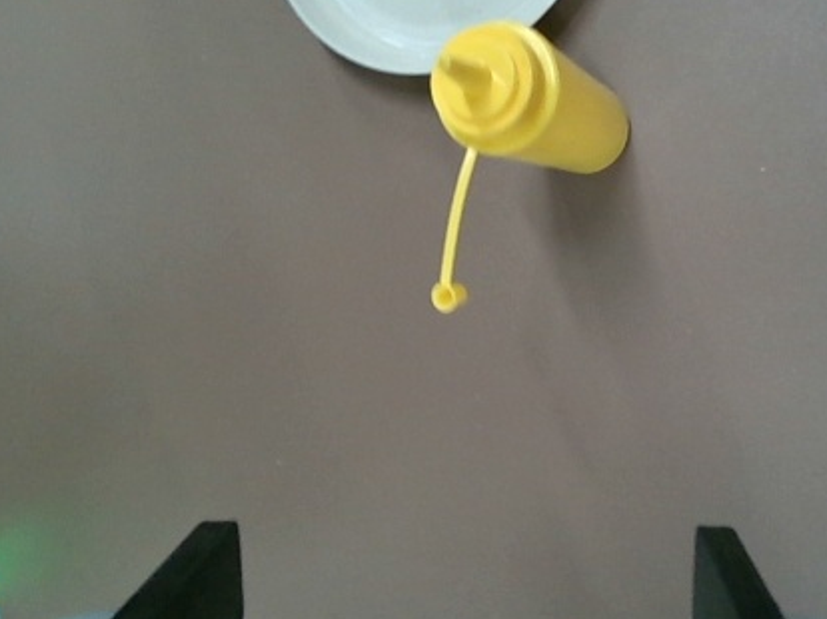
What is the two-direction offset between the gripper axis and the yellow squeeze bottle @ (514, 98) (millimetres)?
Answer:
Right: 8 millimetres, then up: 103 millimetres
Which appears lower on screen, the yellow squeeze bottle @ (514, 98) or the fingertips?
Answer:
The fingertips
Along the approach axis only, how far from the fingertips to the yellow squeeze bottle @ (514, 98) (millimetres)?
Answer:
About 109 millimetres
